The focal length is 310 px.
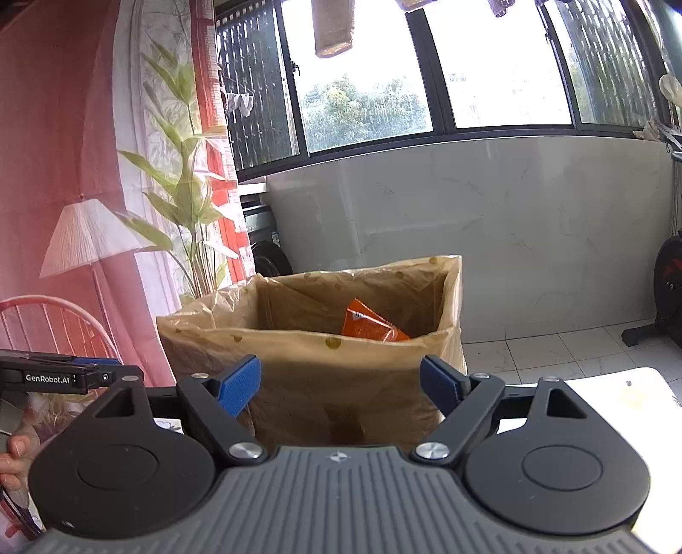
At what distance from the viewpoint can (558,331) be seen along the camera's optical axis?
1.36 metres

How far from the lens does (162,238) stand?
2.097ft

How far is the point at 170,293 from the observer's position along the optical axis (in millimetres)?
658

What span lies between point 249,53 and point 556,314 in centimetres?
226.7

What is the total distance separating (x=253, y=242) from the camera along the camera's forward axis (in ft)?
4.42

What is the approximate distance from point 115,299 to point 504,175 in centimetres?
147.4

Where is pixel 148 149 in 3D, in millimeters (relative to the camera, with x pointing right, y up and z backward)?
(-431, 301, -586)

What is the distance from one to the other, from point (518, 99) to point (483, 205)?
0.63 metres

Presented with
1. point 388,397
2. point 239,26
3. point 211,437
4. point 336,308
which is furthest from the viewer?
point 239,26

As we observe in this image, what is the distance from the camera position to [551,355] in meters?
1.20

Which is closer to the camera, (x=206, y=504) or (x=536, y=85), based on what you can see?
(x=206, y=504)

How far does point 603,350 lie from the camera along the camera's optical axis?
3.565 feet

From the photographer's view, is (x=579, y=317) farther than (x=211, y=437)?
Yes

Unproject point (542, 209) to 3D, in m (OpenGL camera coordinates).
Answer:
(0.944, 0.332, -1.220)

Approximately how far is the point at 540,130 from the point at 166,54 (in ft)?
5.18

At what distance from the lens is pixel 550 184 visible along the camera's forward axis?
1173 millimetres

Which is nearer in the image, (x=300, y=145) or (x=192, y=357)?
(x=192, y=357)

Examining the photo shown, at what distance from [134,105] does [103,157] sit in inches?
6.28

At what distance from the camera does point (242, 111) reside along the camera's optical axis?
4.981 feet

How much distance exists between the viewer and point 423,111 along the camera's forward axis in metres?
1.38

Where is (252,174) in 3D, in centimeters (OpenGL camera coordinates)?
(-46.8, 59.3, -164.2)

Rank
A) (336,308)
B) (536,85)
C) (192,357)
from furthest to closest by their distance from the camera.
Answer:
(536,85) → (336,308) → (192,357)

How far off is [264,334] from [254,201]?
1.37 m
